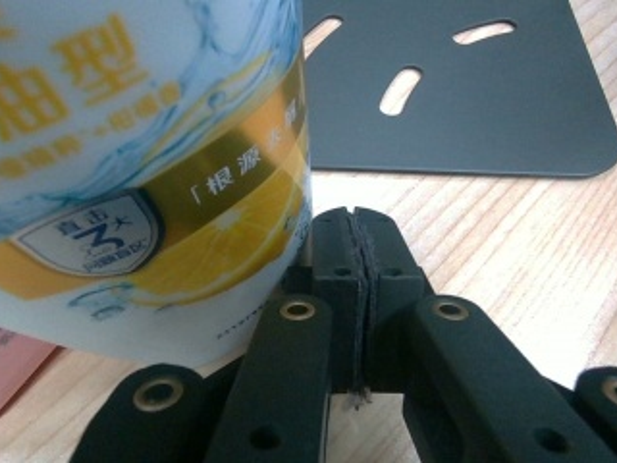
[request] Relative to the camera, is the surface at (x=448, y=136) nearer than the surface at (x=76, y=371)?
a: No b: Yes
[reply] a: No
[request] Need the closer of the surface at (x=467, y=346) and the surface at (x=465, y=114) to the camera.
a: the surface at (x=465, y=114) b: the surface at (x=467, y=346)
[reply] b: the surface at (x=467, y=346)
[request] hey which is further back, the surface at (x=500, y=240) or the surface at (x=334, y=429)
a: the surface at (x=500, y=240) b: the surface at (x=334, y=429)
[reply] a: the surface at (x=500, y=240)
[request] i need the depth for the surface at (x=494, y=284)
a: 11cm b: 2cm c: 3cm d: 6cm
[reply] a: 11cm
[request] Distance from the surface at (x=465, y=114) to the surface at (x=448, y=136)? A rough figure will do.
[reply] 1cm
